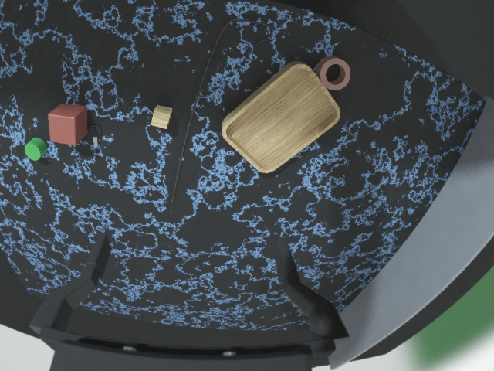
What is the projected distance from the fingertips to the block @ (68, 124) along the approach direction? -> 24.8 centimetres
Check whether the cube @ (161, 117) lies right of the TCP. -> no
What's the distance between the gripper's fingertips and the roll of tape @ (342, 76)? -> 35.1 centimetres
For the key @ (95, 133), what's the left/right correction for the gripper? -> left by 18.4 centimetres
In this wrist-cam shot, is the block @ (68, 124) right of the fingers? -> no
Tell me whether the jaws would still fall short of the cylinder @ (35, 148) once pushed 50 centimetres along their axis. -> no
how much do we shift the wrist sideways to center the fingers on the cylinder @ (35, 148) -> left by 30.6 centimetres
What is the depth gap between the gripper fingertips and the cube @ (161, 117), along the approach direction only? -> 27.1 centimetres
